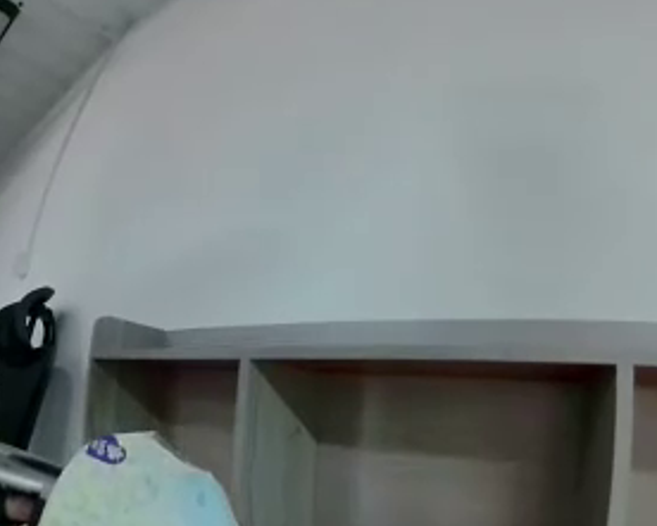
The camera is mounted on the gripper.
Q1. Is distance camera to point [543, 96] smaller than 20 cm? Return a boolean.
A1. false

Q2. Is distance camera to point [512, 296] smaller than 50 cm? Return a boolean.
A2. true

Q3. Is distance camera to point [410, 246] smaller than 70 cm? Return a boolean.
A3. true

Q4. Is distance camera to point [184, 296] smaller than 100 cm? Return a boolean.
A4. true

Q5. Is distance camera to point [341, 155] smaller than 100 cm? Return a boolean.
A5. true

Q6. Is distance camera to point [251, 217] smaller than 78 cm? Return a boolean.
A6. true

